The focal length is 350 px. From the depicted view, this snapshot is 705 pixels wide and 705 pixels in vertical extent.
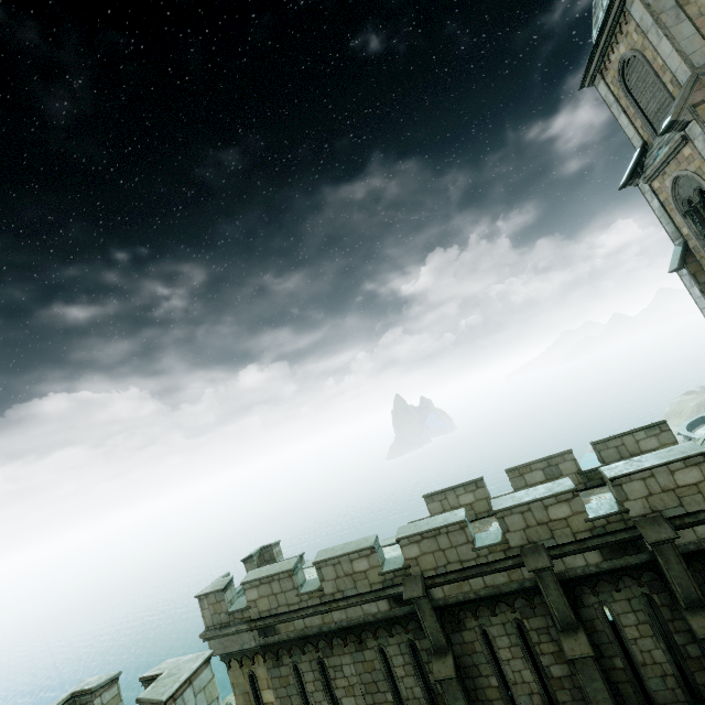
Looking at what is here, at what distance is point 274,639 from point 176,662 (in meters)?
5.50

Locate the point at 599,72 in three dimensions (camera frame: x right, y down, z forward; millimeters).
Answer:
(12365, -14017, 17625)

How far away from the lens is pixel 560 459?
12391 millimetres

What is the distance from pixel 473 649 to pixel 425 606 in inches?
66.3

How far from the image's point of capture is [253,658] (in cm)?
1223

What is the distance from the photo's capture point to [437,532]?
10328 millimetres

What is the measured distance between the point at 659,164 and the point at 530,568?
1740 cm

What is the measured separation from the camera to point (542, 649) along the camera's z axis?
31.0 ft

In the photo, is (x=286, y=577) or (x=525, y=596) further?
(x=286, y=577)

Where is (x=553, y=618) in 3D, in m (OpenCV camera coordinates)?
(5.24, 6.94, 9.20)

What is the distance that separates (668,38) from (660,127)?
3481 millimetres

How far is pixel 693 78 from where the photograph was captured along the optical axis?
12.9 m

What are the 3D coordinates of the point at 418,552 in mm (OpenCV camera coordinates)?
(1947, 5938, 10469)

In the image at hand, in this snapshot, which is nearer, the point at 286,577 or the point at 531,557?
the point at 531,557

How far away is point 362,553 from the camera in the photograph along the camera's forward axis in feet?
36.1

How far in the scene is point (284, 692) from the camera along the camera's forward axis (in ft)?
38.7

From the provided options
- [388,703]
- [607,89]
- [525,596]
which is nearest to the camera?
[525,596]

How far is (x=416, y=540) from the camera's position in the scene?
34.5 feet

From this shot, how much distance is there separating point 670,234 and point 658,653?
674 inches

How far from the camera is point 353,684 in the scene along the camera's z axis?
1107cm

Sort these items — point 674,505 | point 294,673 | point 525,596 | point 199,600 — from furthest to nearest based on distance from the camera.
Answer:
1. point 199,600
2. point 294,673
3. point 525,596
4. point 674,505

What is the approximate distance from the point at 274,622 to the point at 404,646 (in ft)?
14.2

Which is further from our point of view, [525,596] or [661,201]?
[661,201]
